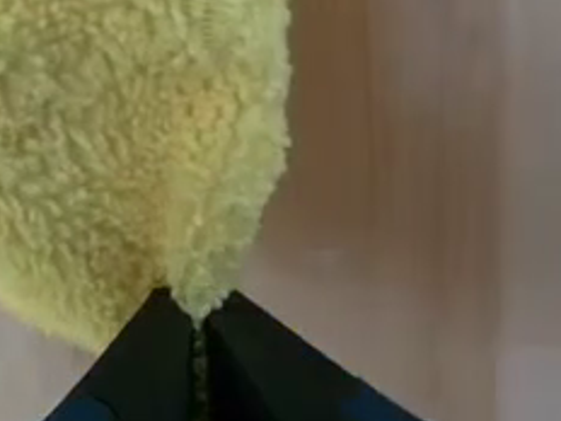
<question>What's the camera's distance to the yellow towel at <187, 279>?</question>
<answer>Roughly 10.2 cm.</answer>
<question>the camera and the point at <274, 368> more than 5.4 cm apart?</question>
<answer>yes</answer>
<question>depth from camera for the point at <557, 97></question>
<answer>The point at <557, 97> sits about 12.1 cm away.</answer>
<question>Tell me how far into the scene the point at <453, 402> sits, measured from the camera.</question>
<answer>Depth: 13.5 cm.</answer>
<question>how far away is the point at <419, 206> from the camera in this shot</question>
<answer>12.9 cm from the camera.</answer>
